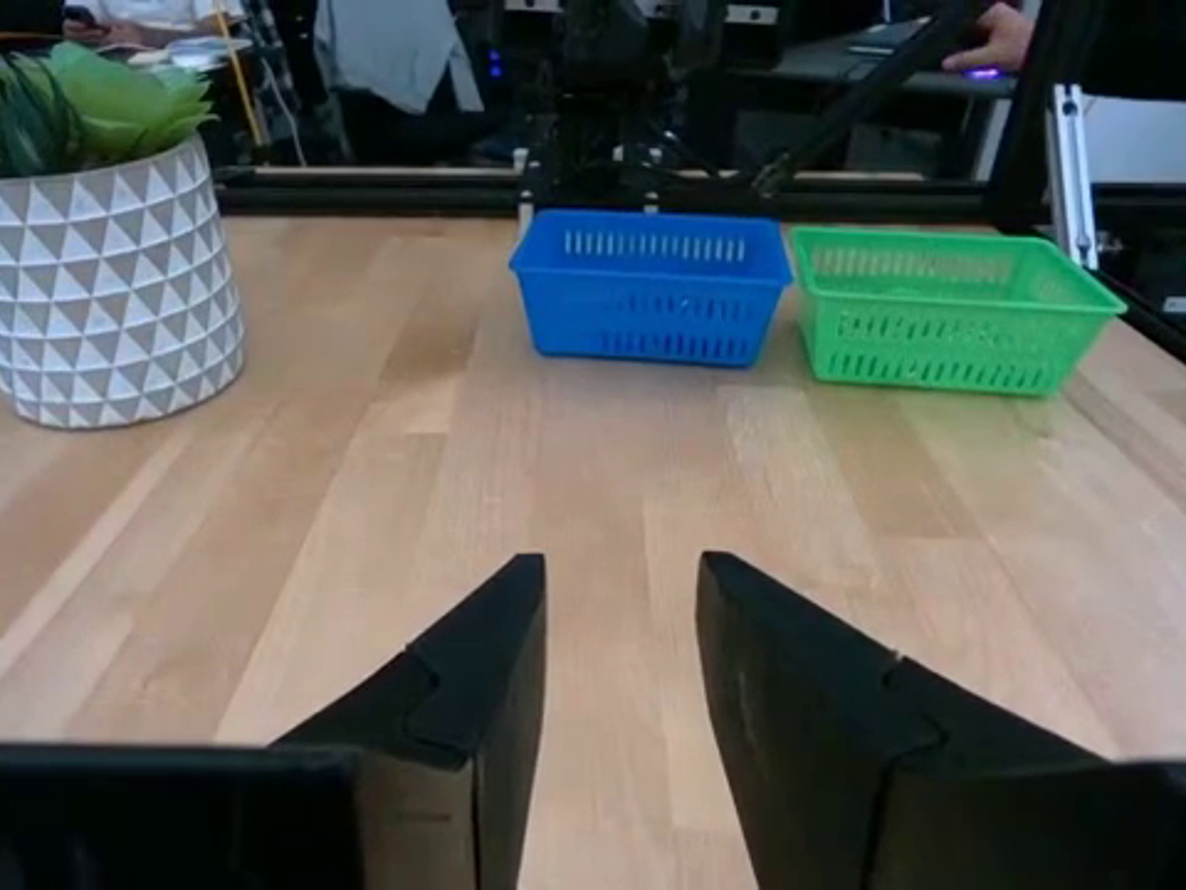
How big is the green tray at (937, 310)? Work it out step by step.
Actual size ≈ 14.4 cm
Edges: (803, 304), (1106, 320)
Size in pixels = √((1106 - 803)² + (320 - 304)²) = 303 px
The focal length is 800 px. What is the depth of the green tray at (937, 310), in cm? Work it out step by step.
Distance from the camera = focal length × actual size / size in pixels = 800 × 14.4 / 303 = 38.0 cm
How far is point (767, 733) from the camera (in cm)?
8.2
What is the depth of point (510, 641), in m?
0.08
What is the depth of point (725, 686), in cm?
9.3
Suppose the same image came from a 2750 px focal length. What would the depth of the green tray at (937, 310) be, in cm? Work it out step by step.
Distance from the camera = focal length × actual size / size in pixels = 2750 × 14.4 / 303 = 130.7 cm
